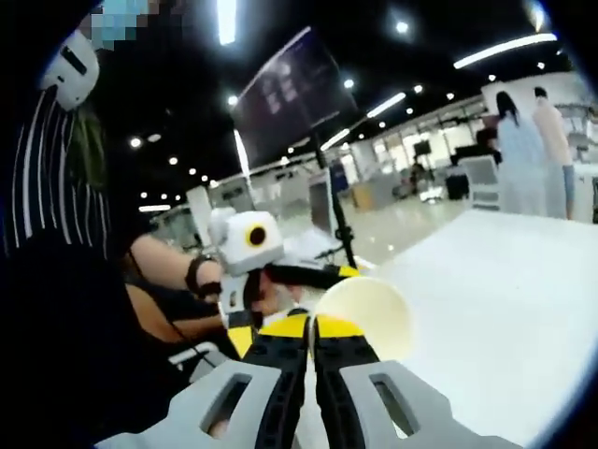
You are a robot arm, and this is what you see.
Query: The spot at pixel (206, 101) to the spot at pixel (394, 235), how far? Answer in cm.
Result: Estimated: 383.6 cm.
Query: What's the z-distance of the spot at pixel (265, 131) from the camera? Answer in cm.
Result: 68.8 cm.
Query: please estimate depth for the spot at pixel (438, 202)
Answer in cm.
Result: Estimated at 395.5 cm.
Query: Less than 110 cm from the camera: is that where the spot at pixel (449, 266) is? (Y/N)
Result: Y
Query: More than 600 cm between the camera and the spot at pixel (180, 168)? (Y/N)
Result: N
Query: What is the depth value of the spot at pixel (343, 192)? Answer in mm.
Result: About 5854 mm from the camera.
